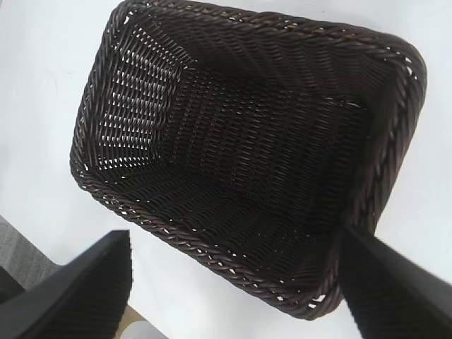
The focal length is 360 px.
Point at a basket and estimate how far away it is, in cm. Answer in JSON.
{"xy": [242, 133], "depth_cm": 37.3}
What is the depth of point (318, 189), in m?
0.331
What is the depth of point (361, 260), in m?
0.104
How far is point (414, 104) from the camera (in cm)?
21.3
